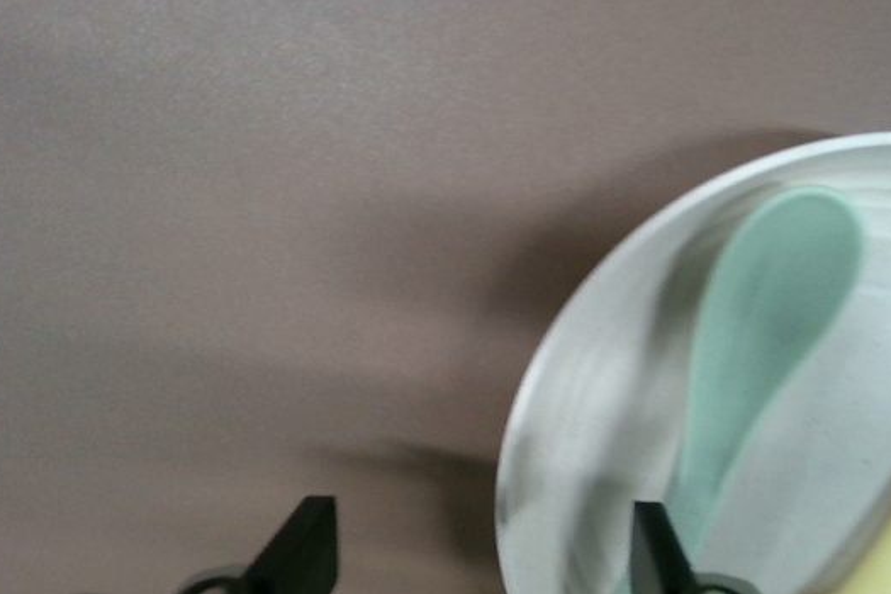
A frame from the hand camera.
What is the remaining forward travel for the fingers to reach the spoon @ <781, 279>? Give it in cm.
1.9 cm forward.

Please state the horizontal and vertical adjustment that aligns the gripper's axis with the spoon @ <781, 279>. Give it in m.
You'd move 0.080 m right and 0.067 m up.

